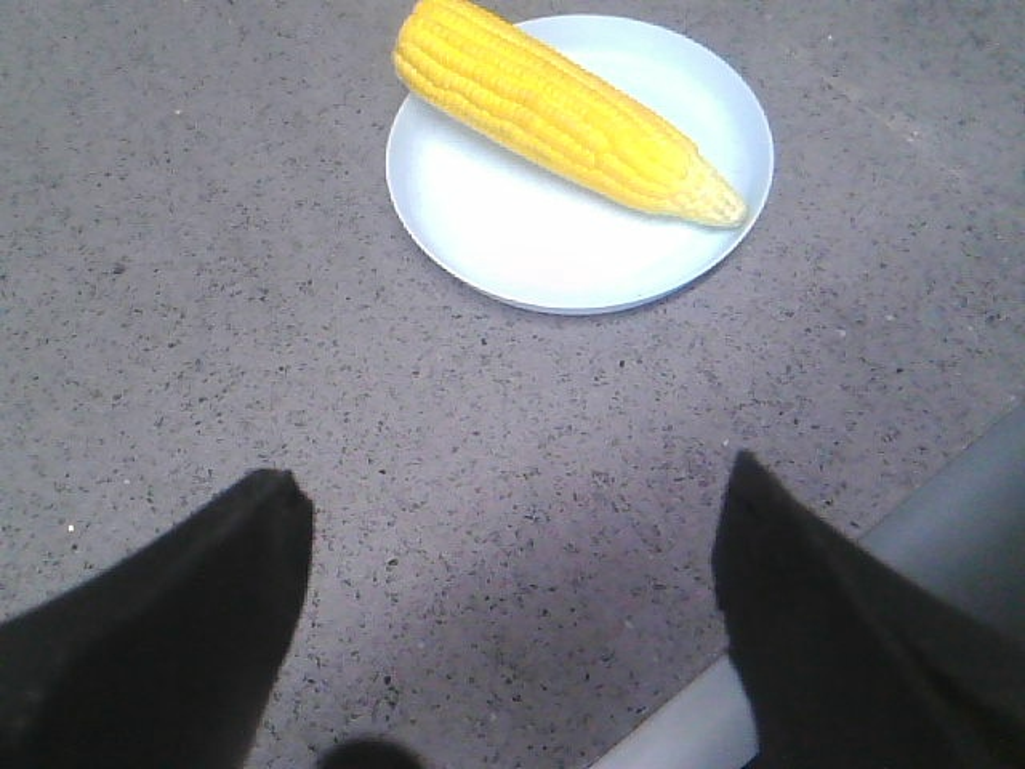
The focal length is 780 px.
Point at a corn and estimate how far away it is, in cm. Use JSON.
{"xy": [465, 60], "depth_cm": 35.8}
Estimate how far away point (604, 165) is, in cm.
35.4
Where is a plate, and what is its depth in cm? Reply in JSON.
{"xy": [535, 241], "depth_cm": 36.8}
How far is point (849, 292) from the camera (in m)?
0.35
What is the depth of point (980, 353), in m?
0.33
